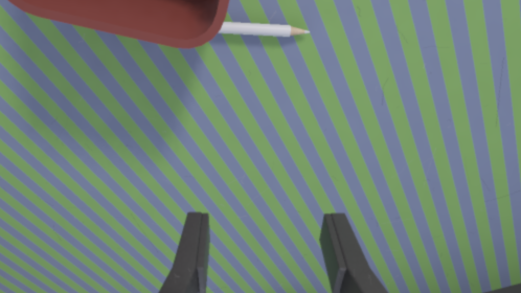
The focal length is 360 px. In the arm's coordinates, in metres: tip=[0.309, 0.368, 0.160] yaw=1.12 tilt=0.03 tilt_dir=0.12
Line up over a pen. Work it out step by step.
Pen: at (261, 29)
Where the gripper would land: (245, 35)
Error right in the picture ≈ 0.012 m
Error up in the picture ≈ 0.008 m
Picture right, in the arm's axes = (cos(yaw), sin(yaw)) = (cos(1.12), sin(1.12)) = (0.436, 0.900)
Picture up, in the arm's axes = (-sin(yaw), cos(yaw)) = (-0.900, 0.436)
Move = error right · picture right + error up · picture up = 0.012 · (0.436, 0.900) + 0.008 · (-0.900, 0.436) = (-0.002, 0.014) m
New position = tip + move = (0.309, 0.368) + (-0.002, 0.014) = (0.307, 0.382) m
Distance to move = √((-0.002)² + 0.014²) = 0.014 m
Lined up before moving (within 0.02 m)? 0.014 < 0.02, so yes
